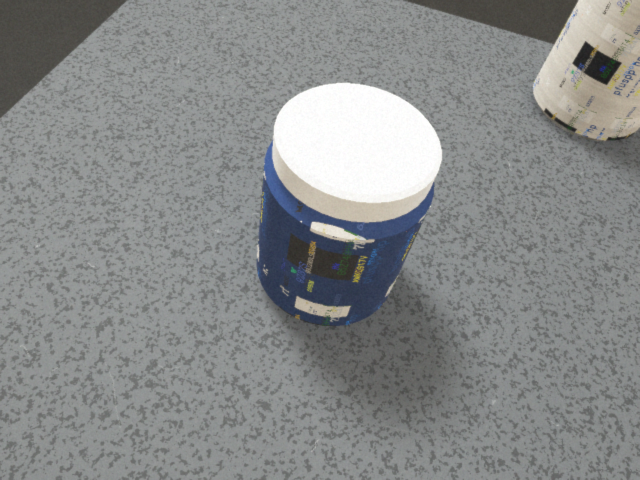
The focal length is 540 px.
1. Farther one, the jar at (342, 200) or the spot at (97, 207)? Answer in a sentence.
The spot at (97, 207) sits farther back.
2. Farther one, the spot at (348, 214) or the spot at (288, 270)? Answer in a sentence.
The spot at (288, 270) sits farther back.
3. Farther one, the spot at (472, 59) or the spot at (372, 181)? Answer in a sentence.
The spot at (472, 59) sits farther back.
